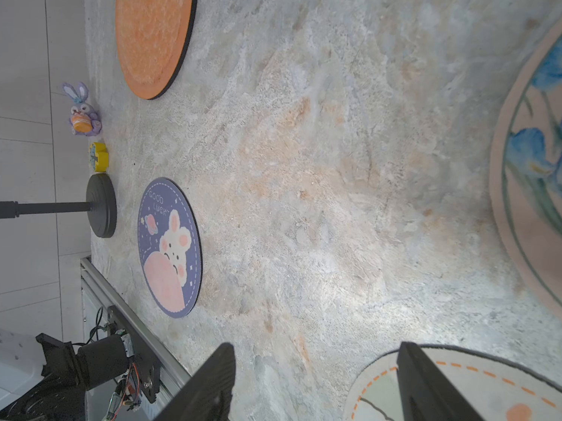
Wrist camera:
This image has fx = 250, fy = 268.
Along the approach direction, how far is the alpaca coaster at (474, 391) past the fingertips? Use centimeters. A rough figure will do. About 2 cm
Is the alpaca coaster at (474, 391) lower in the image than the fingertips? Yes
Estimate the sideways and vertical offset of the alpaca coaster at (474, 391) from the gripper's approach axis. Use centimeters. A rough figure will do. Right: 9 cm; down: 6 cm
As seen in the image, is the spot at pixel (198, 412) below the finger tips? Yes
